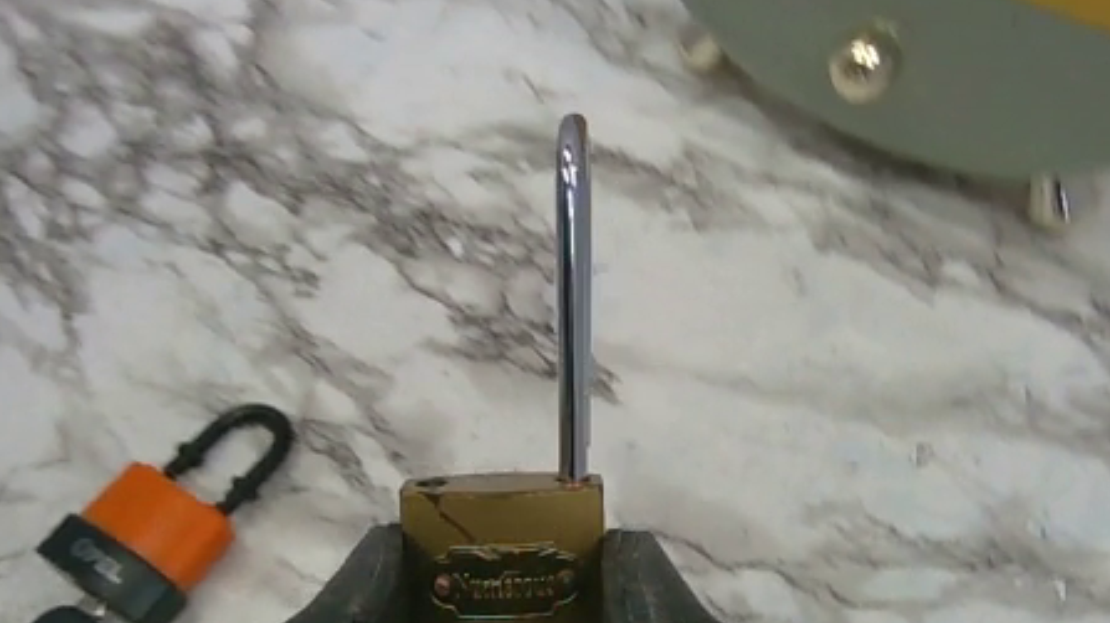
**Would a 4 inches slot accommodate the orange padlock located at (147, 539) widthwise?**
yes

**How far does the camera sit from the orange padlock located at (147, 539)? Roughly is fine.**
12 inches

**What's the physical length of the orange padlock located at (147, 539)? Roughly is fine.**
3 inches

